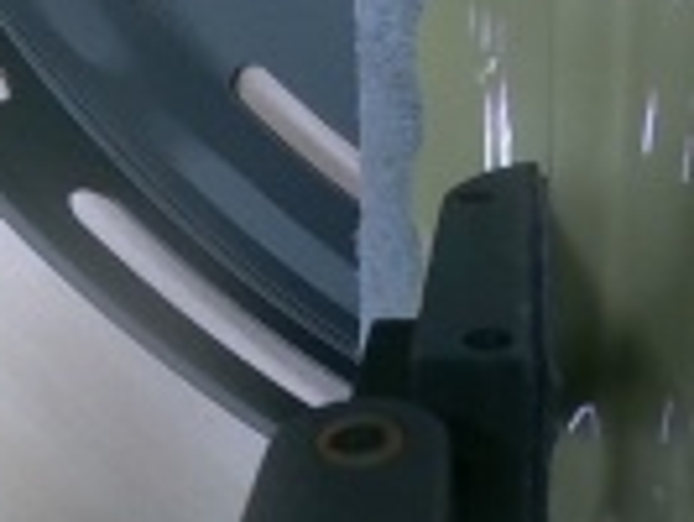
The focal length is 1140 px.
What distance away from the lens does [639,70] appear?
0.091 m

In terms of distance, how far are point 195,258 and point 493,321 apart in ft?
0.479

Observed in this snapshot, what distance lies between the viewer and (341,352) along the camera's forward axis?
0.217 metres

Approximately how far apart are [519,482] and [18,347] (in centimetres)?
18.1

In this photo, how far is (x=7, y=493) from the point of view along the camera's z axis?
0.251 m

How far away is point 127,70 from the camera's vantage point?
0.217 metres

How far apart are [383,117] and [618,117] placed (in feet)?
0.183

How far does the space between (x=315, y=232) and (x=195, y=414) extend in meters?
0.047

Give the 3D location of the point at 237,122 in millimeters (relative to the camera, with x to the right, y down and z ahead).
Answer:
(-19, -26, 214)

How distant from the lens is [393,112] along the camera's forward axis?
14.3 centimetres

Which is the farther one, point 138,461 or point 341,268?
point 138,461

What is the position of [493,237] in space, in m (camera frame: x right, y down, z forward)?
(0.012, -0.002, 0.089)

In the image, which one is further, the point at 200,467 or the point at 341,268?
the point at 200,467

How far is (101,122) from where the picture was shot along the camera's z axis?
220 mm

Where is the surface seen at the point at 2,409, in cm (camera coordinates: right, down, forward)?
(-6.8, 3.0, 24.7)

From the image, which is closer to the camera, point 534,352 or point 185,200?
point 534,352

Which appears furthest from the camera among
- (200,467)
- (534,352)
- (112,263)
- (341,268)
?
(200,467)

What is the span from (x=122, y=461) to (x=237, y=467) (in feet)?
0.079

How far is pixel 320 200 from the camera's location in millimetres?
213

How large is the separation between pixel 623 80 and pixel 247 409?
0.106m

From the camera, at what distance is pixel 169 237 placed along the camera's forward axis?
217 mm

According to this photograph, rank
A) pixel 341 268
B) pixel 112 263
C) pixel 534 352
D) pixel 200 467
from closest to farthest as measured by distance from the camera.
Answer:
pixel 534 352
pixel 112 263
pixel 341 268
pixel 200 467

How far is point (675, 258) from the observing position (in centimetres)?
9.3
